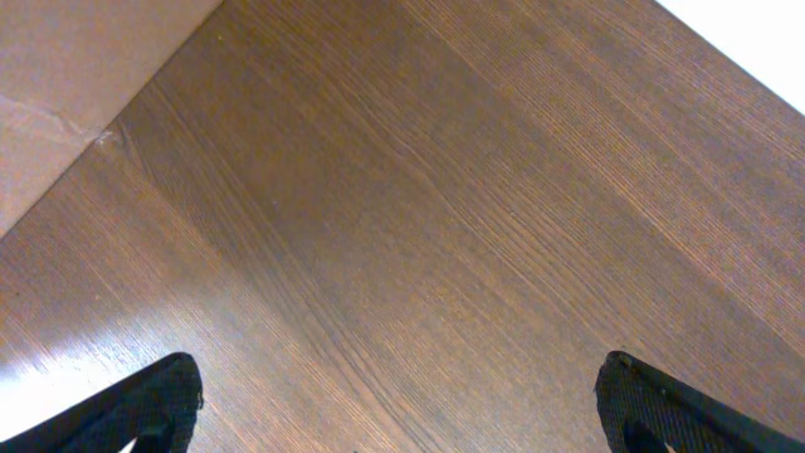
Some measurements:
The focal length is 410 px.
left-right and up-down from the gripper axis to the cardboard near [84, 48] - 26.1 centimeters to the left, then 5.8 centimeters up
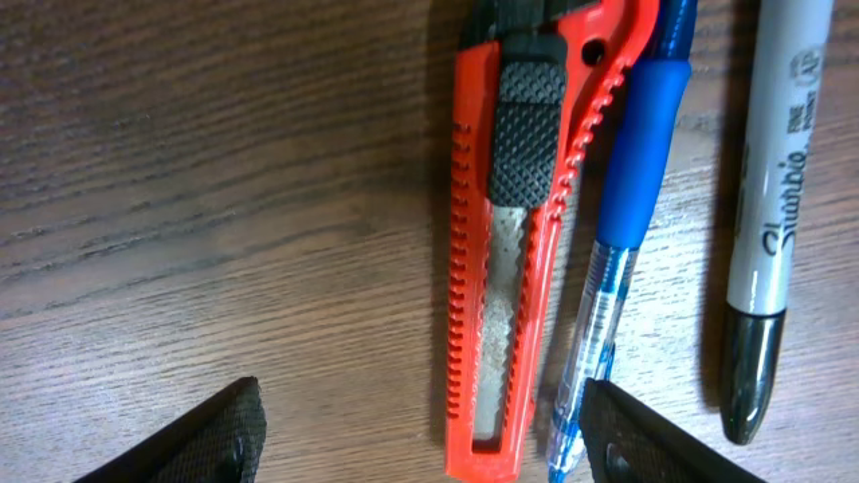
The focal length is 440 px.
left-right and up-down from the gripper axis to the red utility knife near [546, 48] - 2.4 centimeters to the right, then 7.0 centimeters up
